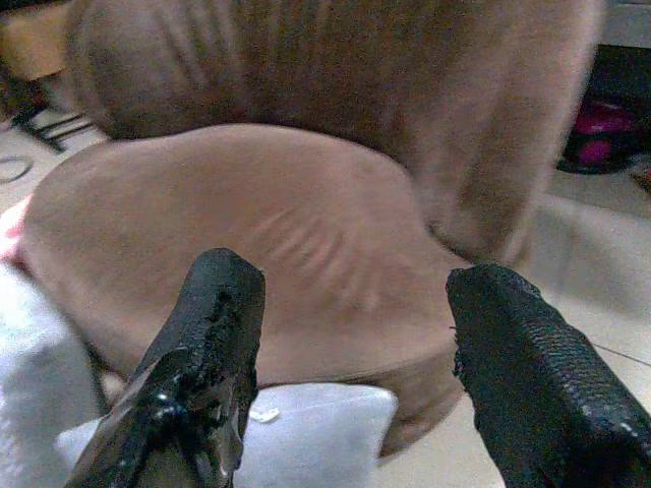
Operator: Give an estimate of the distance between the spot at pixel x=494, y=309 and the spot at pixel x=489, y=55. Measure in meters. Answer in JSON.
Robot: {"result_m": 0.43}
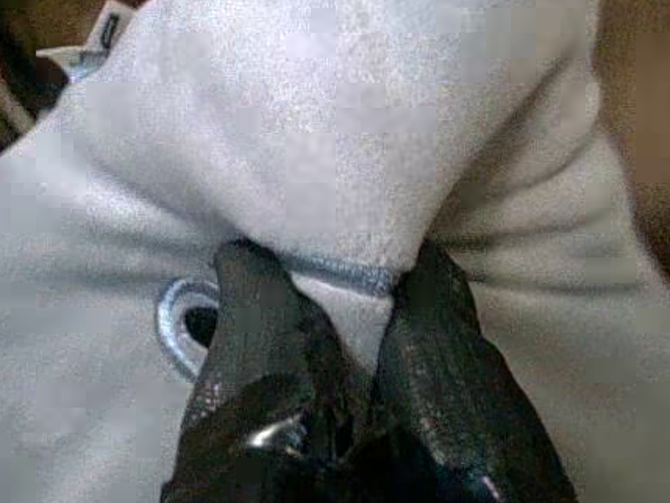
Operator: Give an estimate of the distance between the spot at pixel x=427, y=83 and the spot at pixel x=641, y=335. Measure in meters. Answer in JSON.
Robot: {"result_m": 0.07}
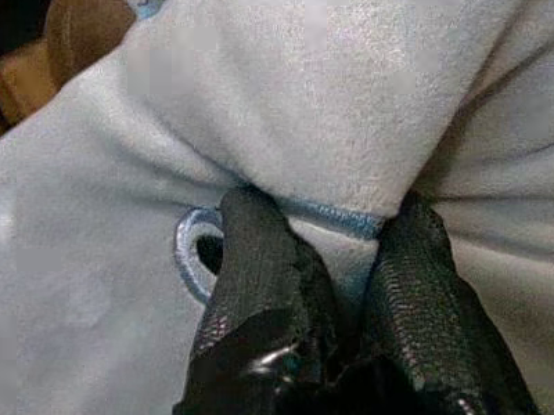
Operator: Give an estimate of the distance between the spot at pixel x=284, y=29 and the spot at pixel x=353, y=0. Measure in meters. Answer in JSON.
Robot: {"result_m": 0.01}
